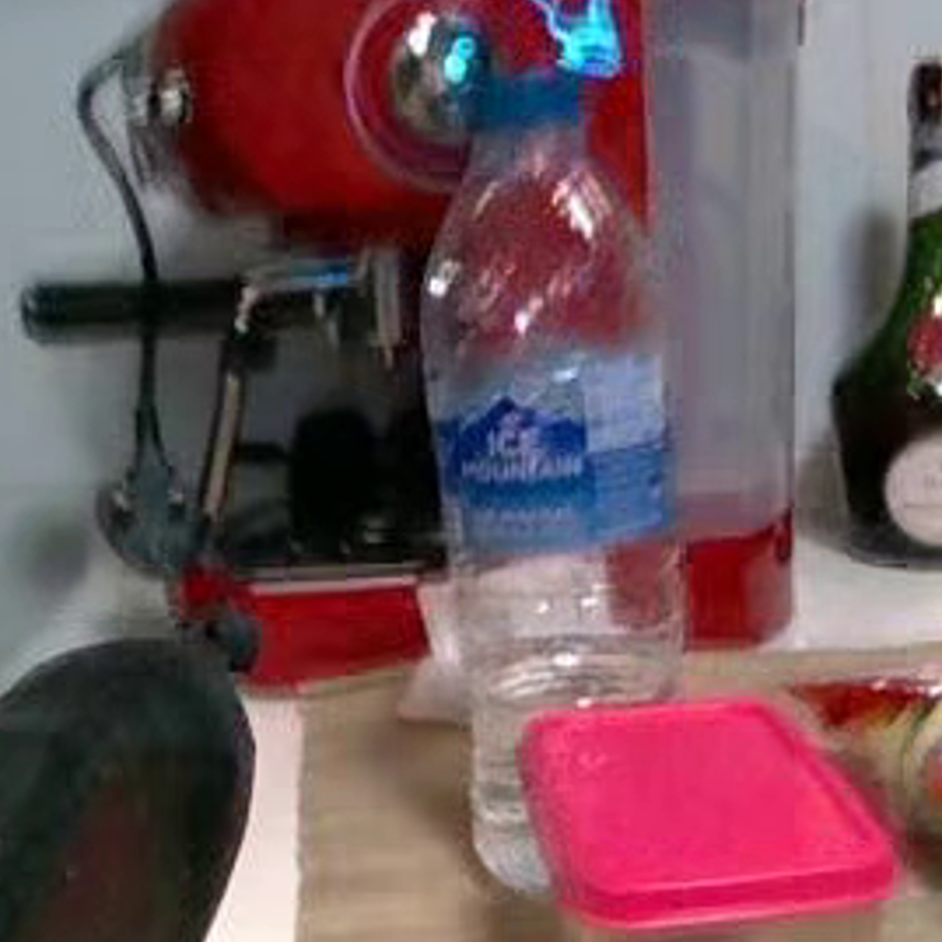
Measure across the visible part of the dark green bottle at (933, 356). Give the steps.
Actual size ≈ 23.6 cm
Endpoints: (933, 57), (933, 562)
Apparent size = 562 − 57 = 505 px
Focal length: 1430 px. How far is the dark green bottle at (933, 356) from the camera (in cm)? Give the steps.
Distance = focal length × actual size ÷ apparent size = 1430 × 23.6 ÷ 505 = 66.8 cm
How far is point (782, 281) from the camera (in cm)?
58.1
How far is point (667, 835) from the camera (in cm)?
27.6
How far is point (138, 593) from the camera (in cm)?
68.2
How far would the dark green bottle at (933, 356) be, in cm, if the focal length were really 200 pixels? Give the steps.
Distance = focal length × actual size ÷ apparent size = 200 × 23.6 ÷ 505 = 9.3 cm
